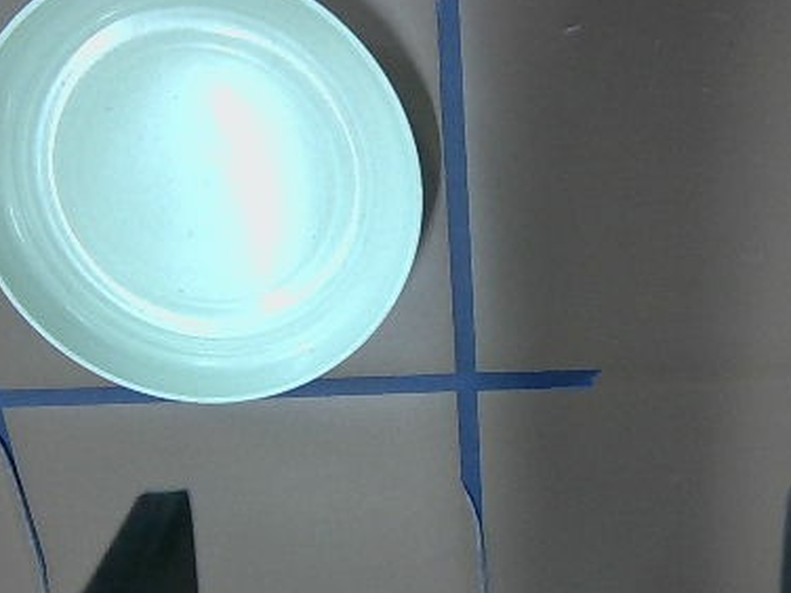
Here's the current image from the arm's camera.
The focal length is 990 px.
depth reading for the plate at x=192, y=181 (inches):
17.0
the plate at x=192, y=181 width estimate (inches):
7.7
